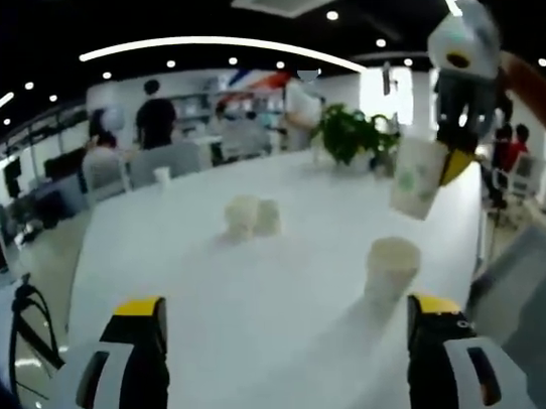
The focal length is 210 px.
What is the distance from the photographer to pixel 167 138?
2.207 metres

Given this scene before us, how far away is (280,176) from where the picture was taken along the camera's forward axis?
0.914 meters

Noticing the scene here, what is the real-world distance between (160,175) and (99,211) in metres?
0.335

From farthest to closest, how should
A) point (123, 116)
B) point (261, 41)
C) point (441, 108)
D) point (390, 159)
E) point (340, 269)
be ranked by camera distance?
point (261, 41), point (123, 116), point (390, 159), point (340, 269), point (441, 108)

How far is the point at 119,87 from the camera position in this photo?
3324 mm

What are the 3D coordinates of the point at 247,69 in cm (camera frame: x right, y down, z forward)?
(-74.1, -372.1, 504.0)

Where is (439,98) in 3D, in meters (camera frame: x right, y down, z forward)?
(0.187, -0.122, 0.166)

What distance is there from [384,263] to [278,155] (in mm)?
1218

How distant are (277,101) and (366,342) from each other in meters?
6.450

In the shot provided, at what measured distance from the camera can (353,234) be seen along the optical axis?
18.10 inches

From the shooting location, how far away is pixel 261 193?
72.8cm

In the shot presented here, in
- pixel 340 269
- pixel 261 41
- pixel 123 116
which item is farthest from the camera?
pixel 261 41

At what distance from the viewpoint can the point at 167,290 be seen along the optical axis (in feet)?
1.070

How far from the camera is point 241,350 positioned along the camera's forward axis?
22.6 centimetres

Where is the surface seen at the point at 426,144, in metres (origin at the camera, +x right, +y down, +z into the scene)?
(0.156, -0.062, 0.172)

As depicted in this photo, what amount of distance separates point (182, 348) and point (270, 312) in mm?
138

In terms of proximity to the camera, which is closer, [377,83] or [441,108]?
[441,108]

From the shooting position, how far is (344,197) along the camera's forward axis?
65.6 centimetres

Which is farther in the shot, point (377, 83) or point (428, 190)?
point (377, 83)

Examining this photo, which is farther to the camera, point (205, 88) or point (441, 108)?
point (205, 88)

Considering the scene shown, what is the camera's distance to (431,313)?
69 millimetres

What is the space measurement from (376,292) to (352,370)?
0.107 m

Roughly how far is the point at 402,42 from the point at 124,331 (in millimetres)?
5485
